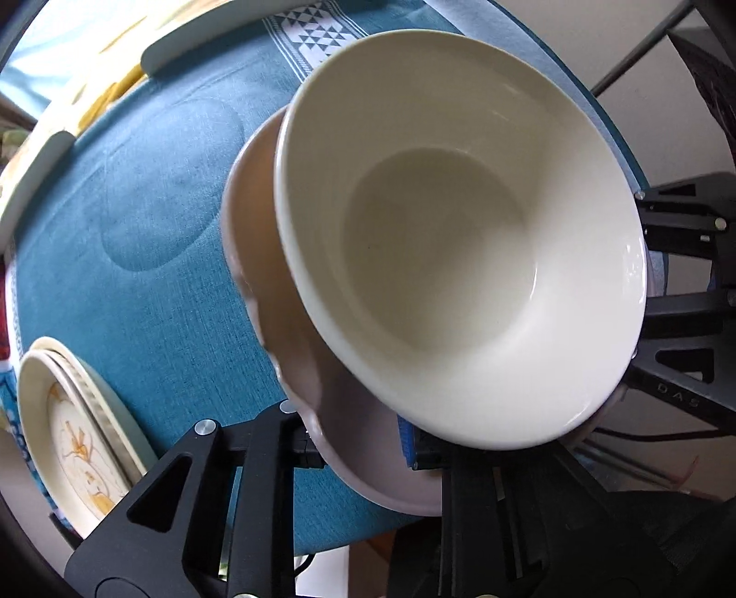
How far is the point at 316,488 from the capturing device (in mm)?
120

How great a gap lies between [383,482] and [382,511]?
85 mm

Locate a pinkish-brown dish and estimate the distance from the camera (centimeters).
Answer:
(294, 349), 7.8 centimeters

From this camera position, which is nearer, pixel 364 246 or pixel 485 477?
pixel 485 477

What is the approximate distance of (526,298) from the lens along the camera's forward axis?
11.1 cm

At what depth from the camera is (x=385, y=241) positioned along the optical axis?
0.366 feet

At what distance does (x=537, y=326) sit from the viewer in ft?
0.327

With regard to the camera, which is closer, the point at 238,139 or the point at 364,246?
the point at 364,246

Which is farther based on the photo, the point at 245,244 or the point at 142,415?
the point at 142,415

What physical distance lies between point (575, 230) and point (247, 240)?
0.126m

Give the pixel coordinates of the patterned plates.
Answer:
(77, 437)

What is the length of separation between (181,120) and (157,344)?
0.490ft

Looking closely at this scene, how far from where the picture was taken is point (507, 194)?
0.115 m

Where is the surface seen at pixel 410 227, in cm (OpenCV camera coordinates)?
(1.8, -2.3, 11.4)

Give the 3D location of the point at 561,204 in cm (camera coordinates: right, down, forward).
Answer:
(8.5, -3.5, 9.9)

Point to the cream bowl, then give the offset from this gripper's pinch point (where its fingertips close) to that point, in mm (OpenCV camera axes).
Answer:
[460,239], offset (40, -54, -15)

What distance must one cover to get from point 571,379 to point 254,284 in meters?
0.099

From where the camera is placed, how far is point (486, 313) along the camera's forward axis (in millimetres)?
110

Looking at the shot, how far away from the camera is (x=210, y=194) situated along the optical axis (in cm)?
13.5

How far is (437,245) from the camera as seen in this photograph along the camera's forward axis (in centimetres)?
11.4
